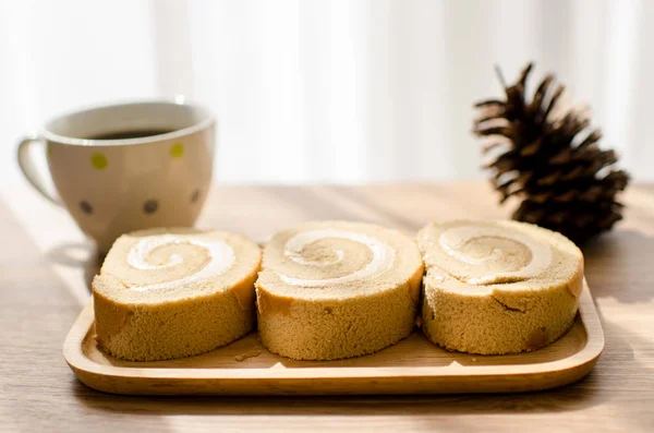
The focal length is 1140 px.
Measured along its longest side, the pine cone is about 0.111 meters.
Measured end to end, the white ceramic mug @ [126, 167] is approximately 0.107 meters.
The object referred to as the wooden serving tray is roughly 0.238 meters long.
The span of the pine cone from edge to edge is 0.069 meters.
